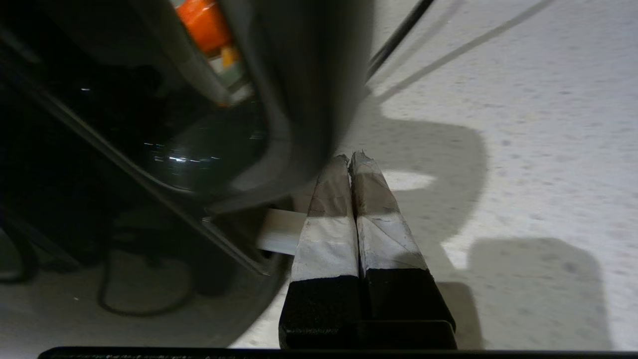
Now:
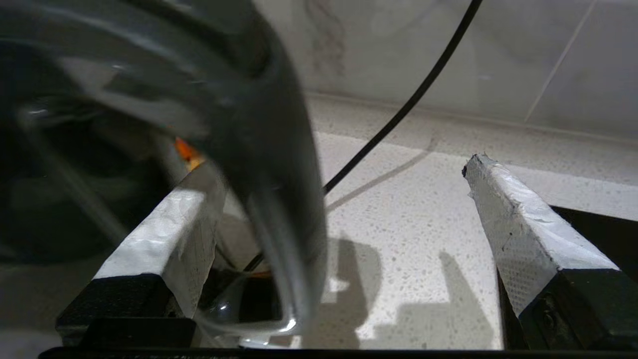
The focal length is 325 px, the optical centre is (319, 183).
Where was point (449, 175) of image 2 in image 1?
[598, 20]
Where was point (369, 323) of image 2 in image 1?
[468, 233]
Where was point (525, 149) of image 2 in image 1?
out of view
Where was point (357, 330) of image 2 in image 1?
[448, 242]
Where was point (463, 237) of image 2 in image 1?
[633, 104]
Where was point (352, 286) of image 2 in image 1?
[439, 183]
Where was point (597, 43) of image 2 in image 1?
out of view
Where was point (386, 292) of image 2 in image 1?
[495, 189]
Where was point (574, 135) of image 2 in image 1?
out of view
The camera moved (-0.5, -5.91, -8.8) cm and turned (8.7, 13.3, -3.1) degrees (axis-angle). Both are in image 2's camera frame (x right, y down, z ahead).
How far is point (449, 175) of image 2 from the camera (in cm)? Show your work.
In image 1: (598, 20)
Lens distortion: small
Corrected for the turn = (598, 20) rotated by (-8.7, -13.3, 3.1) degrees = (482, 106)
Shift in y = 106 − 175 = -69 px
Pixels from centre = 106 − 183 = -77 px
Depth = (focal length × move down − pixels from centre × move ahead) ÷ shift = (325 × (-5.91) − (-77) × (-8.8)) ÷ (-69) = (-1920.75 − 677.6) ÷ (-69) = -2598.35 ÷ (-69) = 37.7 cm
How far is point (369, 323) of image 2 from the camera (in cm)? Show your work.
In image 1: (468, 233)
Lens distortion: small
Corrected for the turn = (468, 233) rotated by (-8.7, -13.3, 3.1) degrees = (384, 285)
Shift in y = 285 − 323 = -38 px
Pixels from centre = 285 − 183 = 102 px
Depth = (focal length × move down − pixels from centre × move ahead) ÷ shift = (325 × (-5.91) − 102 × (-8.8)) ÷ (-38) = (-1920.75 − (-897.6)) ÷ (-38) = -1023.15 ÷ (-38) = 26.9 cm
